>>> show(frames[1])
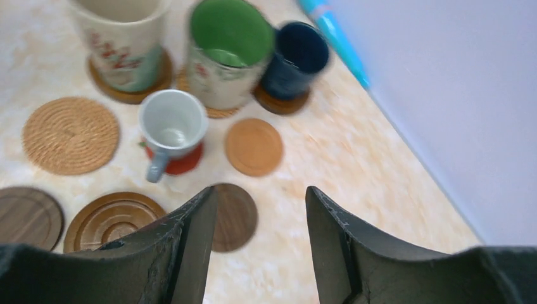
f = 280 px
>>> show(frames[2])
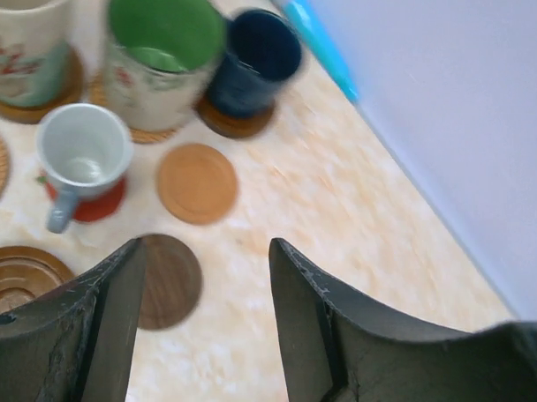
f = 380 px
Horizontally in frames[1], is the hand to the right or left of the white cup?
right
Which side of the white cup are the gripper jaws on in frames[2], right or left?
right
